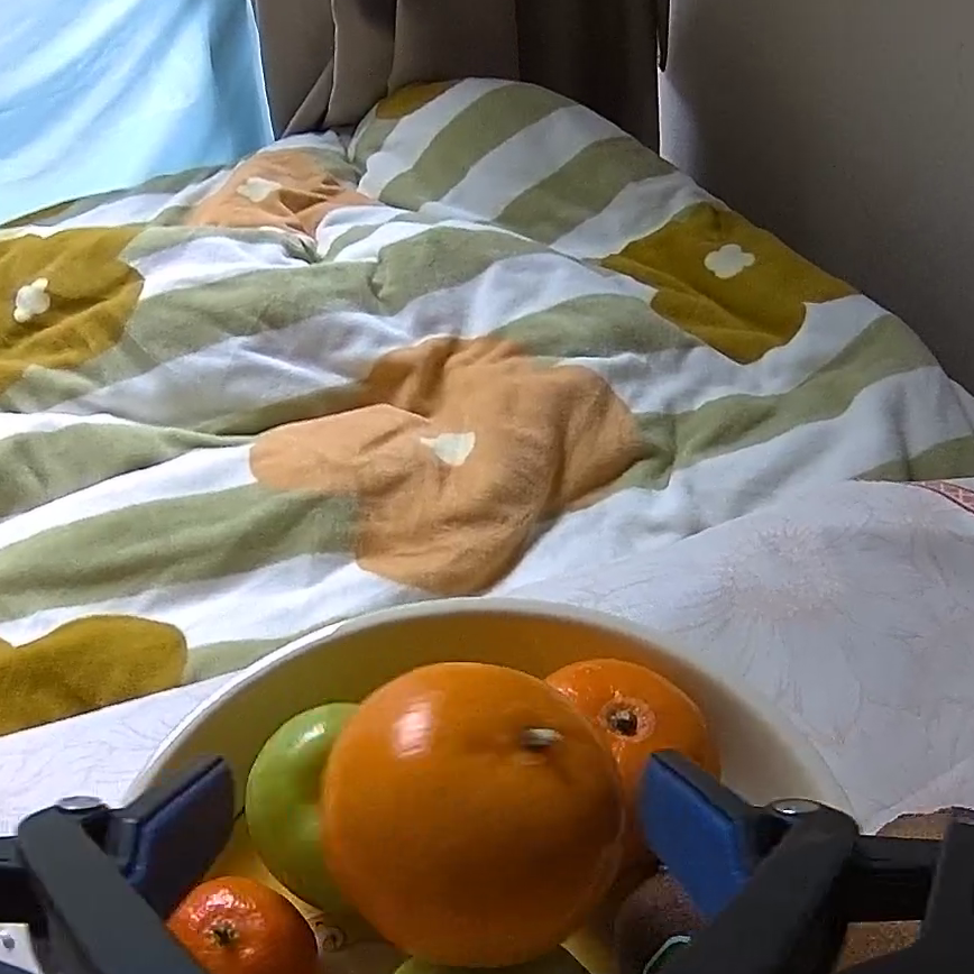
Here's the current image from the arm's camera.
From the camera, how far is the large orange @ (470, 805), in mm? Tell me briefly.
The large orange @ (470, 805) lies at roughly 142 mm from the camera.
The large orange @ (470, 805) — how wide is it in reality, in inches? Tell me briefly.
The large orange @ (470, 805) has a width of 2.3 in.
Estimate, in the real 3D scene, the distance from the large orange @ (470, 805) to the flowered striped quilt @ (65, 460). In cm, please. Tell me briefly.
From the large orange @ (470, 805) to the flowered striped quilt @ (65, 460) it is 58.5 cm.
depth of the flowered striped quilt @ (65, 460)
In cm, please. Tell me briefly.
The flowered striped quilt @ (65, 460) appears at a camera distance of 62.3 cm.
